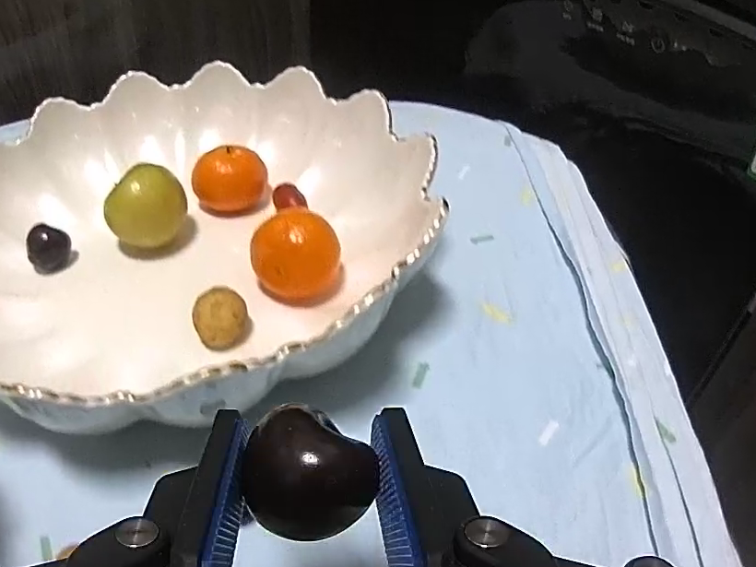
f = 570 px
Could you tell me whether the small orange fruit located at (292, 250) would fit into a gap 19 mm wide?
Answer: No.
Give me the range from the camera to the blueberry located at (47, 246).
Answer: 303 mm.
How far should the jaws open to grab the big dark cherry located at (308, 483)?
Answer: 27 mm.
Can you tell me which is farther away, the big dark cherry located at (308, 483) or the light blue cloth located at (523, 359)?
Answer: The light blue cloth.
